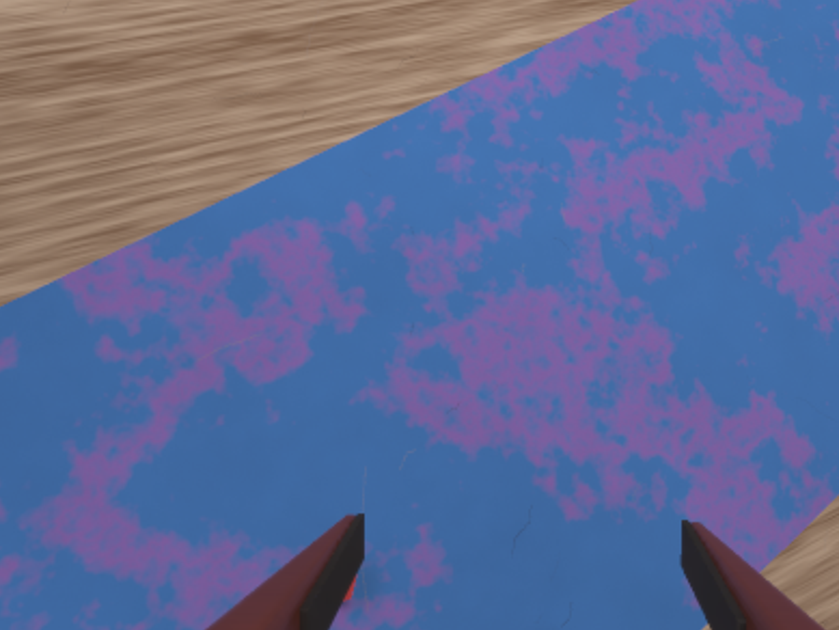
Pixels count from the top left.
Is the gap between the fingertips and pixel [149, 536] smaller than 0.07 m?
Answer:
No.
